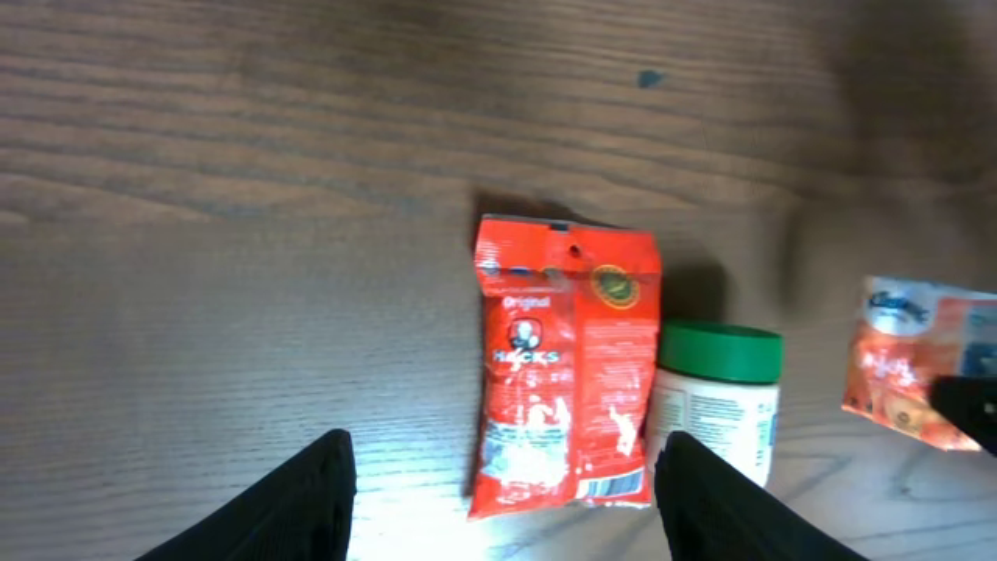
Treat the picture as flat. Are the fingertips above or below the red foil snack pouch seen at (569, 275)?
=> below
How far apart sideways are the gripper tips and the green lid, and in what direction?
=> right 10.8 cm
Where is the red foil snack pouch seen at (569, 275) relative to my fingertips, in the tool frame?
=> right 3.5 cm, then down 4.3 cm, then forward 17.1 cm
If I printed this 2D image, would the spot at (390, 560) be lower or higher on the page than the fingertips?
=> lower
